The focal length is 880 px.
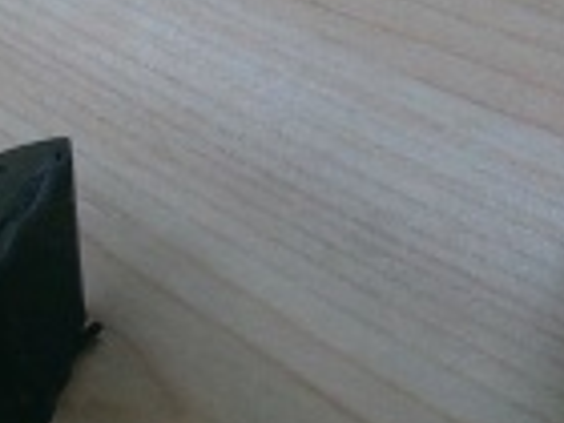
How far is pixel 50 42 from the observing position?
0.12 meters

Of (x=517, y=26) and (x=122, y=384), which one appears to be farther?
(x=517, y=26)

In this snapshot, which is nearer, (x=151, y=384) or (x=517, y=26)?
(x=151, y=384)

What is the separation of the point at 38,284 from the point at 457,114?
2.49 inches

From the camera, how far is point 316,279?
10.9 cm

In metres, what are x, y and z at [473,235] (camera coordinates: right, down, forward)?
(0.024, 0.003, 0.111)

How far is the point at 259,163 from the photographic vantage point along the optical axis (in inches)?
4.55

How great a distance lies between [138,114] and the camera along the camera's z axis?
119mm

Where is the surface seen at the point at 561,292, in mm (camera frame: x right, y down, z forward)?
(34, 10, 108)

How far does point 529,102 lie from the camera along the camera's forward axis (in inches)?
4.68

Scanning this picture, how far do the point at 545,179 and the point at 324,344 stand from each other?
0.04 meters

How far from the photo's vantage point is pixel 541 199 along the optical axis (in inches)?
4.44

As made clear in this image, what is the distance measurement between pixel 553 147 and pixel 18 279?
0.07 metres

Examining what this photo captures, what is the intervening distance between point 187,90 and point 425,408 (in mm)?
52

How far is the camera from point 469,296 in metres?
0.11

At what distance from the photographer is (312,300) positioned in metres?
0.11

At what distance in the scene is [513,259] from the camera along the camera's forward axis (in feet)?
0.36

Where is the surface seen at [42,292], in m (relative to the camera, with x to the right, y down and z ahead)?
(-0.021, 0.007, 0.080)
